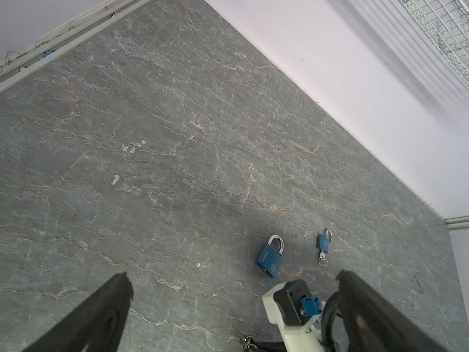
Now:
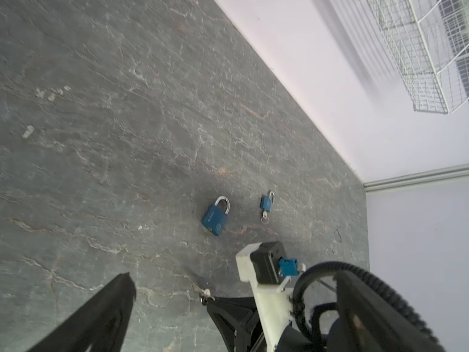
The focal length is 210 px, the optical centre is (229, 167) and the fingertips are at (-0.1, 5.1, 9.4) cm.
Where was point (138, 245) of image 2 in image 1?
[196, 283]
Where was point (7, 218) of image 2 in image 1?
[97, 253]
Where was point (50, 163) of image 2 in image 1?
[129, 205]
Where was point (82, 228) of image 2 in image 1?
[151, 264]
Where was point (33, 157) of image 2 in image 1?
[117, 201]
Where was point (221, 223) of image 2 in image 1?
[275, 264]
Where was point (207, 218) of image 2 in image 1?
[261, 258]
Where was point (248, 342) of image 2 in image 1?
out of view
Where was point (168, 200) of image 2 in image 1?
[223, 238]
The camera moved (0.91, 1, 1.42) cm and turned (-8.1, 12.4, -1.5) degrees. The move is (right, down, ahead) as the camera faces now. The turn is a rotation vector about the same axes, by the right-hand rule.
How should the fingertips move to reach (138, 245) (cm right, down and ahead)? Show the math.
Match in image 1: (196, 283)
Lens distortion: small, but non-square pixels can throw off triangulation
Depth ≈ 27.8 cm
Right of the camera ≈ -12.2 cm
Down from the camera ≈ 9.7 cm
Offset = (right, down, depth) - fingertips = (-12.2, 9.7, 27.8) - (-0.1, 5.1, 9.4) = (-12.1, 4.6, 18.4) cm
Is that point where the fingertips would close? no
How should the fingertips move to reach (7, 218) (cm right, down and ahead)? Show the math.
Match in image 1: (97, 253)
Lens distortion: small
Without the rotation = (97, 253) rotated by (8.1, -12.4, 1.5) degrees = (30, 228)
Disparity in x = 30 - 7 = 23 px
Pixels from centre = 30 - 229 = -199 px
Depth = (focal length · move right - pixels from centre · move ahead) / disparity = (210 · 0.91 - (-199) · 1.42) / 23 = (191.1 - (-282.58)) / 23 = 473.68 / 23 = 20.6 cm
Right of the camera ≈ -21.9 cm
Down from the camera ≈ 4.8 cm
Offset = (right, down, depth) - fingertips = (-21.9, 4.8, 20.6) - (-0.1, 5.1, 9.4) = (-21.8, -0.3, 11.2) cm
Is that point where the fingertips would close? no
